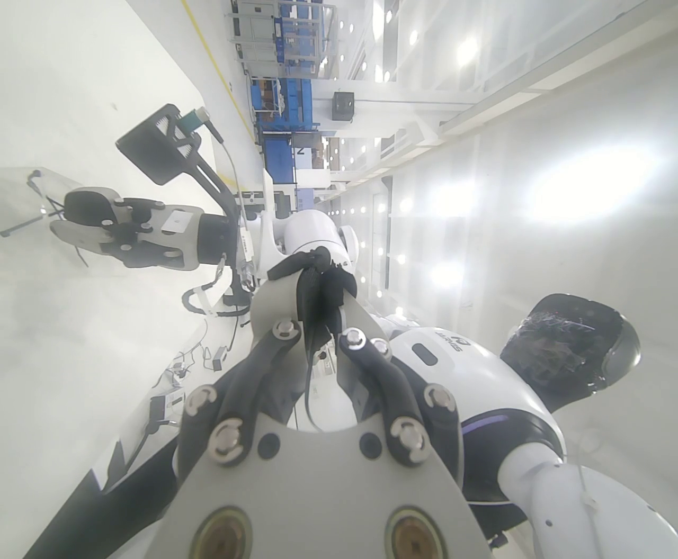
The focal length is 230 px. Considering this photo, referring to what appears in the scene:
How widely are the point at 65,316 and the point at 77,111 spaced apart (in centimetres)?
24.1

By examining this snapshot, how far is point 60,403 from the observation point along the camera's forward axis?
237 millimetres

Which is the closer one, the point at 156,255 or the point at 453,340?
the point at 156,255

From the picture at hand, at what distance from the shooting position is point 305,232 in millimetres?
278

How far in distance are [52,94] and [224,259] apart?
254 mm

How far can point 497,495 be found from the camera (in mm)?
351

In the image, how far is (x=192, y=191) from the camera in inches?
23.09

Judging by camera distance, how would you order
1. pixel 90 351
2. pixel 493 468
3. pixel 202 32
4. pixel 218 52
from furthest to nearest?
pixel 218 52 > pixel 202 32 > pixel 493 468 > pixel 90 351

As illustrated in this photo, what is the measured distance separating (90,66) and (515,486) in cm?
79.3

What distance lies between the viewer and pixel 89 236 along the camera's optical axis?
0.213m

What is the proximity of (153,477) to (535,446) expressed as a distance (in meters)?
0.721

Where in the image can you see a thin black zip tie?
(309, 370)

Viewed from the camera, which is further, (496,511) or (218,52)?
(218,52)

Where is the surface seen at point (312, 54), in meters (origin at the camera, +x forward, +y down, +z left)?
(4.485, -4.232, 0.261)

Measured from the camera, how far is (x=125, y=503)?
1.599ft

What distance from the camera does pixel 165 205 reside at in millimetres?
252

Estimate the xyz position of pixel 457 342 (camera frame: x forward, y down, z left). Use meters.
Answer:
(0.456, 0.125, -0.254)

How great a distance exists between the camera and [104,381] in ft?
0.950
